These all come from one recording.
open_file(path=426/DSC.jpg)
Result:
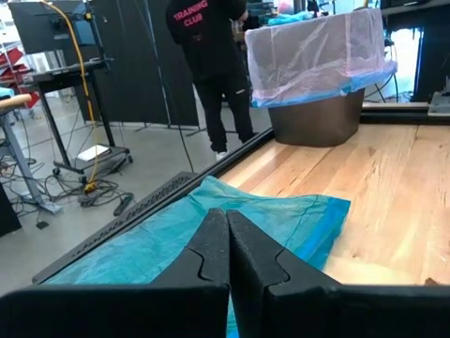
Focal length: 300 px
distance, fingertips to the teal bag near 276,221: 9.9 in.
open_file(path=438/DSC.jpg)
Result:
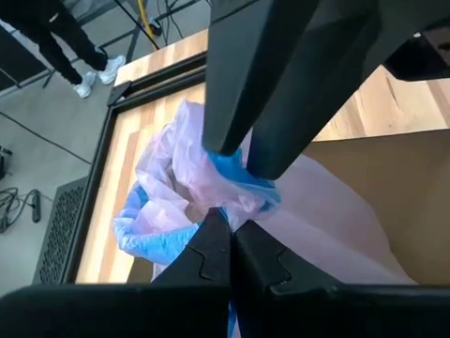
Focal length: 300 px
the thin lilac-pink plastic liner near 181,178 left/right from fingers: Left: 0.7 in.
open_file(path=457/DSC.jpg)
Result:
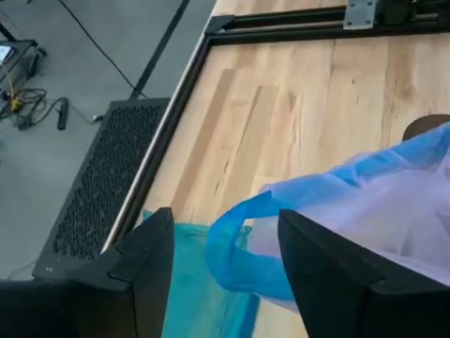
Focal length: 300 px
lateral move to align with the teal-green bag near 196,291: Left: 0.8 in.
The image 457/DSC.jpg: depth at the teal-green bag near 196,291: 16.2 in.
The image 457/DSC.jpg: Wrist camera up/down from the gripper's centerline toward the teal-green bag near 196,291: Down.
